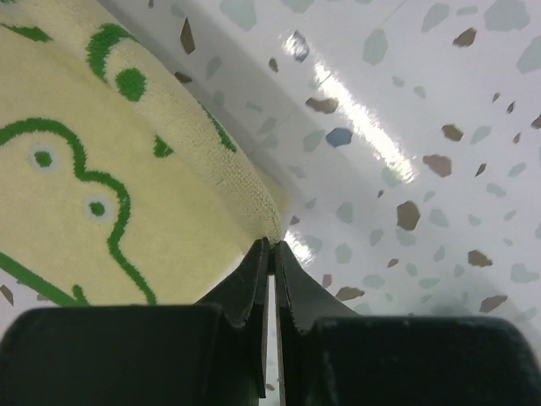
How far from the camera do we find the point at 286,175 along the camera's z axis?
8.76 inches

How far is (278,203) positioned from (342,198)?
1.65 inches

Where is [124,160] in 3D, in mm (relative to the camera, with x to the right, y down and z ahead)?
(-91, -26, 216)

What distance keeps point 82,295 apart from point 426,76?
27.5 centimetres

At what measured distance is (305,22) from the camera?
7.54 inches

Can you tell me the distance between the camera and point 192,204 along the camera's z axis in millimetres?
223

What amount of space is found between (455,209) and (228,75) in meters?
0.17

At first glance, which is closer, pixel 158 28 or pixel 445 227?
pixel 158 28

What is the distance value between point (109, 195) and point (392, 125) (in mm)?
184

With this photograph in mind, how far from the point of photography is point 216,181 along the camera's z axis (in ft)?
0.46

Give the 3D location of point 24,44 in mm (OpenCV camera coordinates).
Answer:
(-138, -89, 194)

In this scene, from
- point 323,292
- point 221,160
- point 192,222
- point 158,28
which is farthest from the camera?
point 192,222

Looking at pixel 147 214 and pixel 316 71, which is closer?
pixel 316 71

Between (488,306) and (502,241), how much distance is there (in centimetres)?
5.3

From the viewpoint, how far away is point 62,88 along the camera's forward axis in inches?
7.98

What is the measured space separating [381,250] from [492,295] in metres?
0.09

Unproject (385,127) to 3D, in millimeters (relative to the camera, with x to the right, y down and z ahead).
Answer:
(70, -46, 209)

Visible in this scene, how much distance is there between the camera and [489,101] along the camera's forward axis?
201mm

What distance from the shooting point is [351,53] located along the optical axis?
196mm

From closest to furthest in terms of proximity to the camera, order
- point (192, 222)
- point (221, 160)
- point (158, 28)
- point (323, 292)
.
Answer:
point (323, 292)
point (221, 160)
point (158, 28)
point (192, 222)

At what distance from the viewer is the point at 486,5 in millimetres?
184

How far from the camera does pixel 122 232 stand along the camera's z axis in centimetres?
23.3
